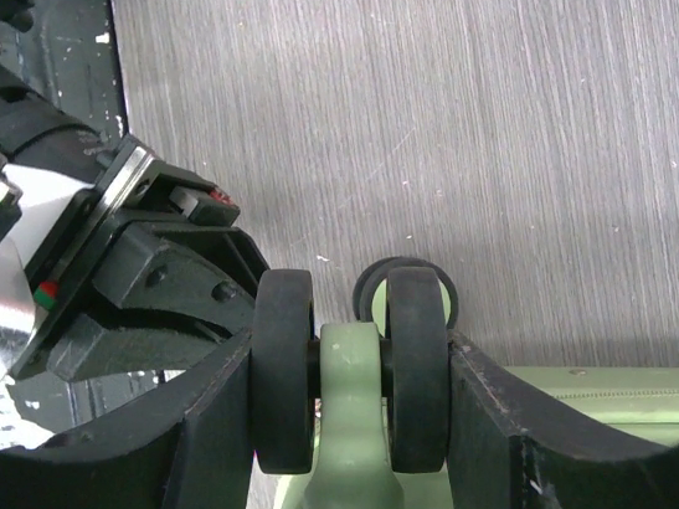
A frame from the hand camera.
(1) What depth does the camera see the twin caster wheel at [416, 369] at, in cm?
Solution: 11.9
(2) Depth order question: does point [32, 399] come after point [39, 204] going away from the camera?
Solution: Yes
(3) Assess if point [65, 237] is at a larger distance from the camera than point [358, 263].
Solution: No
